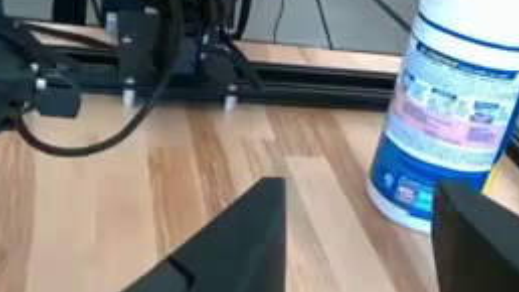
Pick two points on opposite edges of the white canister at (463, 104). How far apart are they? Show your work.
Real size ≈ 9.9 cm
Opposite edges: (397, 82), (513, 121)
Apparent size = sqrt((513 - 397)^2 + (121 - 82)^2) = 122 px
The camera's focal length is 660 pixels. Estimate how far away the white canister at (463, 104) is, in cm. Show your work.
Depth = focal length * real size / apparent size = 660 * 9.9 / 122 = 53.6 cm
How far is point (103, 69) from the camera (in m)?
0.688
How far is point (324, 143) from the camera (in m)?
0.683
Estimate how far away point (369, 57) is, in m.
0.910
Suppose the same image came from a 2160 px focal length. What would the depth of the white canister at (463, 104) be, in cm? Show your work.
Depth = focal length * real size / apparent size = 2160 * 9.9 / 122 = 175.3 cm
